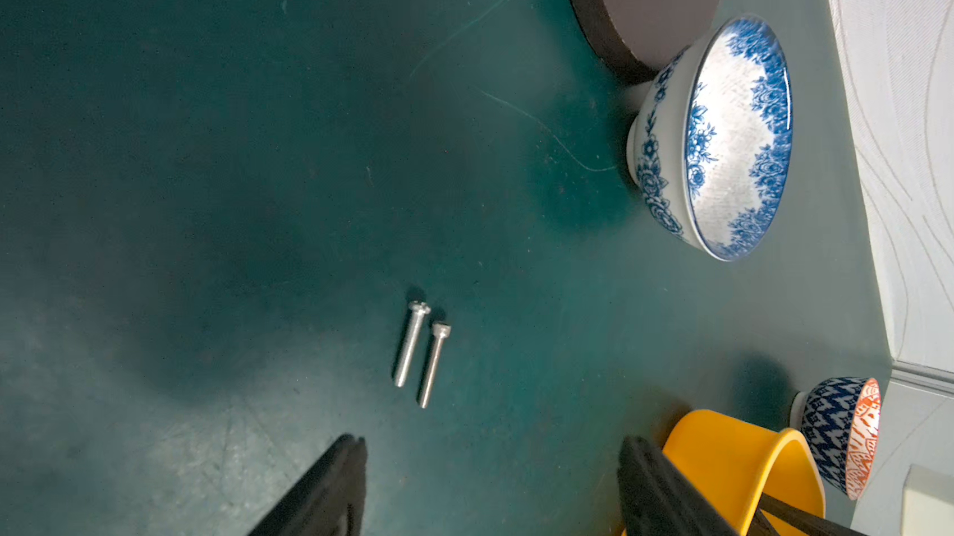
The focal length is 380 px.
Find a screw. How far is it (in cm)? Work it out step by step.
Location: (418, 309)
Endpoints: (405, 383), (420, 301)
Span in the image = √((420 − 405)² + (383 − 301)²) = 83 px
Physical span ≈ 3.2 cm
Depth = focal length × physical span ÷ span in the image = 380 × 3.2 ÷ 83 = 14.7 cm
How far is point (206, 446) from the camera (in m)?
0.120
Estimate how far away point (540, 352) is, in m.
0.198
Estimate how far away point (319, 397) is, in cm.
13.8
